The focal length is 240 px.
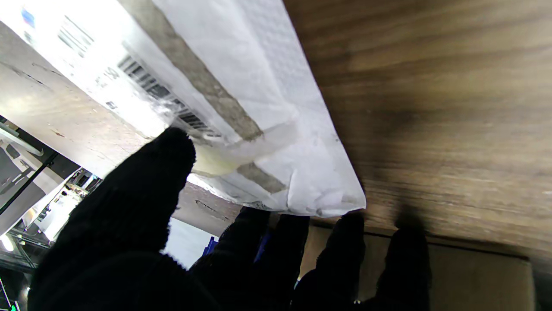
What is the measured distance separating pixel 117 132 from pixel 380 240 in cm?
24.0

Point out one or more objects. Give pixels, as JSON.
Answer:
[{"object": "mailer", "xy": [267, 130]}]

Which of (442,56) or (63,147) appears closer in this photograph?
(442,56)

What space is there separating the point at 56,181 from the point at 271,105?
179.1cm

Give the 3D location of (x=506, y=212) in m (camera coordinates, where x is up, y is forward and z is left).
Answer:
(-0.020, 0.089, -0.093)

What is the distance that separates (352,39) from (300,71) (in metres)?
0.018

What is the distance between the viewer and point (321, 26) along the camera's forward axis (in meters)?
0.061

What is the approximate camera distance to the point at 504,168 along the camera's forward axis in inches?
2.89

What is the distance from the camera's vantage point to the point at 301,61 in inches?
2.80

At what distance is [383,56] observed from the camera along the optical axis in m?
0.061

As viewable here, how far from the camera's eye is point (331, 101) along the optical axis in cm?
8.0

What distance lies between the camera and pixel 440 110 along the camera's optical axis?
0.066 metres

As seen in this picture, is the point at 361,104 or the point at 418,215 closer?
the point at 361,104

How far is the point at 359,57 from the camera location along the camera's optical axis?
0.063 metres

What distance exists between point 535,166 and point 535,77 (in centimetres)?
3.4

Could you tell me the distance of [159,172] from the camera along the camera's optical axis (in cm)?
7.4

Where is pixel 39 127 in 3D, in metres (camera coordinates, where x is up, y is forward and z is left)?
(0.057, 0.411, 0.400)

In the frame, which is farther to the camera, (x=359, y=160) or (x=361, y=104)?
(x=359, y=160)
